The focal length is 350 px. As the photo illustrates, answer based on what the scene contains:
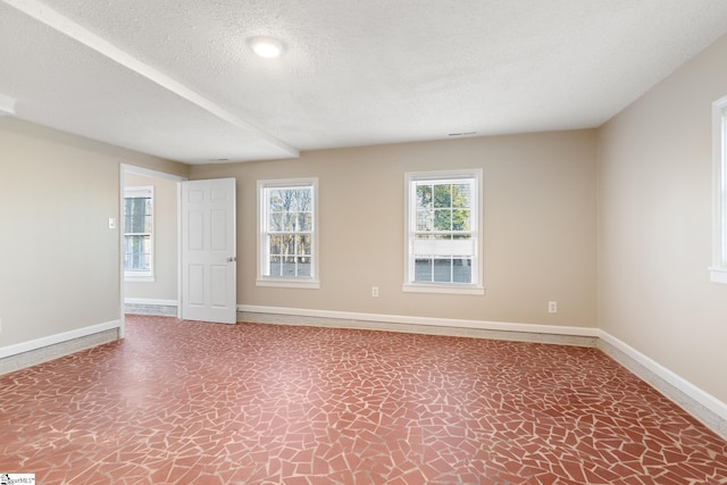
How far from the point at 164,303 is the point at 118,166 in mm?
2400

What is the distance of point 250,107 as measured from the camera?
3.46 metres

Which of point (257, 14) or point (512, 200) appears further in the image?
point (512, 200)

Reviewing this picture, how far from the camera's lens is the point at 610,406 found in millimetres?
2670

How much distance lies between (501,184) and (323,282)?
2.78 m

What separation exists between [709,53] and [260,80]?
324cm

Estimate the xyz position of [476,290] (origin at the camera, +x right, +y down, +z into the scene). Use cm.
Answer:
(146, 62, 448)

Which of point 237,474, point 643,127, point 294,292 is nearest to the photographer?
point 237,474

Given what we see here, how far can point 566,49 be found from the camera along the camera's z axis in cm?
240

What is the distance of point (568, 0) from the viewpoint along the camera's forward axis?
6.25 feet

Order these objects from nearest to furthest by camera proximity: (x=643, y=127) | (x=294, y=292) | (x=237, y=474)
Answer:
(x=237, y=474) → (x=643, y=127) → (x=294, y=292)

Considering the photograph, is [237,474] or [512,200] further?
[512,200]

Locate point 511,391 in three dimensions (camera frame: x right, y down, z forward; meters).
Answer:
(1.24, 1.25, 2.91)

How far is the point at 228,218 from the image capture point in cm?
529

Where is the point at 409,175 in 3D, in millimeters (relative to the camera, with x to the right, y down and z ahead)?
(625, -910, 4719)

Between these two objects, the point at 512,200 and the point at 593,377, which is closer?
the point at 593,377

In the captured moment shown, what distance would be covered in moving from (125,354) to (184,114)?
106 inches

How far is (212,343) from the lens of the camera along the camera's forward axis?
4281mm

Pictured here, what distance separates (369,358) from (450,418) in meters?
1.37

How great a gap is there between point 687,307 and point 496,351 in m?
1.78

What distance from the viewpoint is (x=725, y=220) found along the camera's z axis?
228 centimetres

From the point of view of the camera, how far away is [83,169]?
4055mm

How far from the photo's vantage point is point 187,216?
5.50 m
